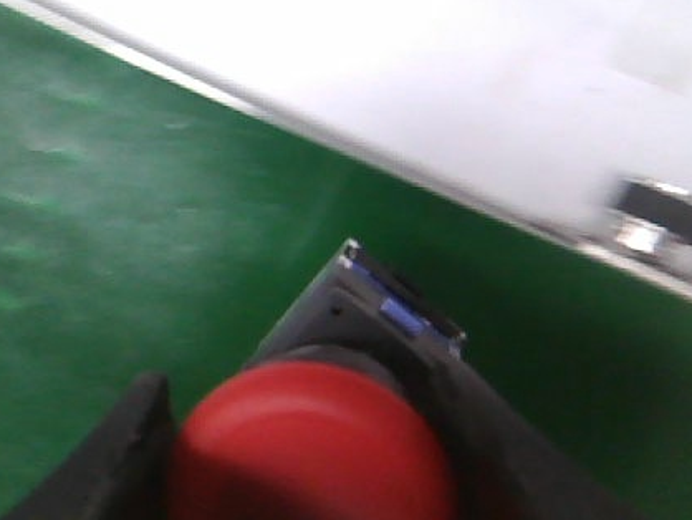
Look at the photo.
Question: With the spot at (381, 355) as zero, what's the depth of the spot at (514, 67) in mm? Leave out the unit.
Answer: 160

Question: With the spot at (548, 457) as zero, what's the depth of the spot at (598, 431) in mm? Leave out the unit.
Answer: 139

Question: From the viewpoint of this shot, is the spot at (73, 260) under 500 mm away? (Y/N)
Answer: Y.

Question: Are the camera and the spot at (4, 12) separated by more than 83 mm? (Y/N)
Answer: Y.

Question: Q: distance between the spot at (598, 431) and the spot at (381, 355) in mm? Leave out the unit.
Answer: 127

Question: How much distance separates the camera from the spot at (73, 60) in mm? Leave out the unit.
Answer: 208

